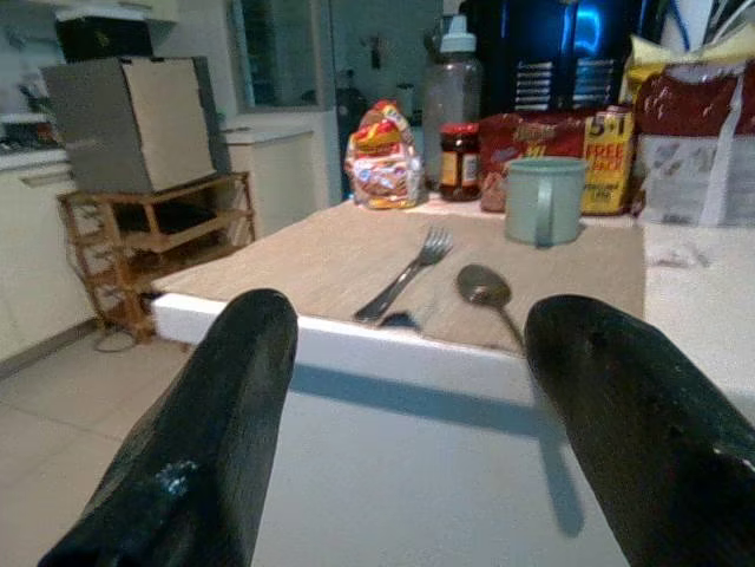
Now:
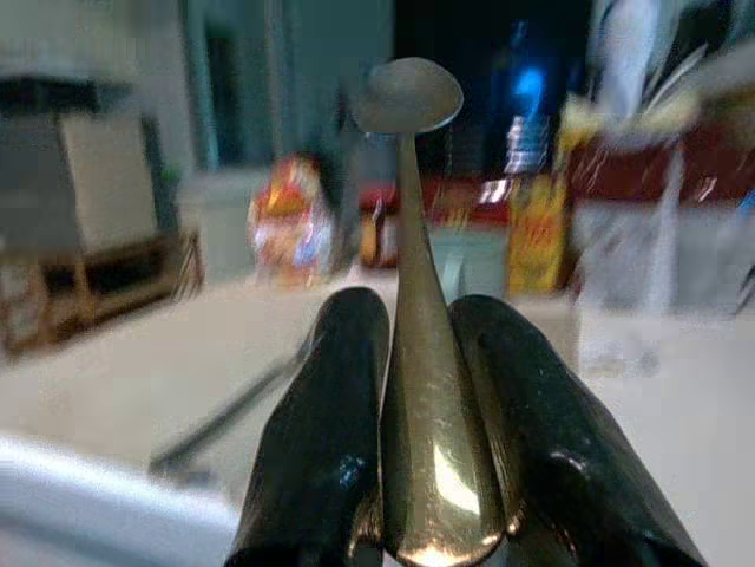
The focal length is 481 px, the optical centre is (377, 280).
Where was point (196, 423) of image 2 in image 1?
[373, 296]
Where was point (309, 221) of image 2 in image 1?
[400, 153]
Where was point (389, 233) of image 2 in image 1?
[468, 164]
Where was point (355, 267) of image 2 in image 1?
[435, 194]
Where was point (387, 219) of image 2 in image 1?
[466, 151]
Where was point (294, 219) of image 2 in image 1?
[386, 150]
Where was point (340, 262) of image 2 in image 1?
[422, 190]
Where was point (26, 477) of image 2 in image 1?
hidden
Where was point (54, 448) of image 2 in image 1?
hidden
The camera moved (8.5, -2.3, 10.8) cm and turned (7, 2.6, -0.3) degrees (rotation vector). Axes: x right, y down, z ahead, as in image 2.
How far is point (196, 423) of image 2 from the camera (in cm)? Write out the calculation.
Same point in image 1: (373, 296)
Lens distortion: small
With the camera's turn undone = (373, 296) rotated by (-7, -2.6, 0.3) degrees = (351, 355)
Shift in x = 351 - 196 = 155 px
Pixels from centre = 351 - 377 = -26 px
Depth = (focal length · move right - pixels from centre · move ahead) / shift = (481 · 8.5 - (-26) · 10.8) / 155 = (4088.5 - (-280.8)) / 155 = 4369.3 / 155 = 28.2 cm
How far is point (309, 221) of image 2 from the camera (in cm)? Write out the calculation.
Same point in image 1: (400, 153)
Lens distortion: small
With the camera's turn undone = (400, 153) rotated by (-7, -2.6, 0.3) degrees = (378, 214)
Shift in x = 378 - 309 = 69 px
Pixels from centre = 378 - 377 = 1 px
Depth = (focal length · move right - pixels from centre · move ahead) / shift = (481 · 8.5 - 1 · 10.8) / 69 = (4088.5 - 10.8) / 69 = 4077.7 / 69 = 59.1 cm
